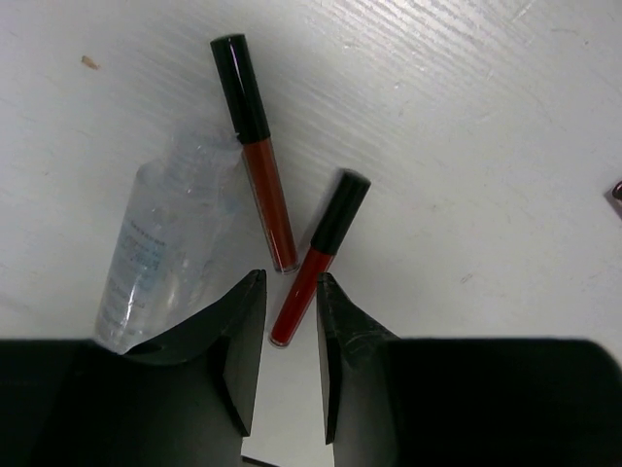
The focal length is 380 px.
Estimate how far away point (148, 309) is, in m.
0.158
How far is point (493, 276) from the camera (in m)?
0.201
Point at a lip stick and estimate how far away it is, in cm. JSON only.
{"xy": [229, 49], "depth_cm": 13.6}
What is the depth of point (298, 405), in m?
0.250
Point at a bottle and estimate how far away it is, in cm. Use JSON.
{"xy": [176, 218], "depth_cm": 14.0}
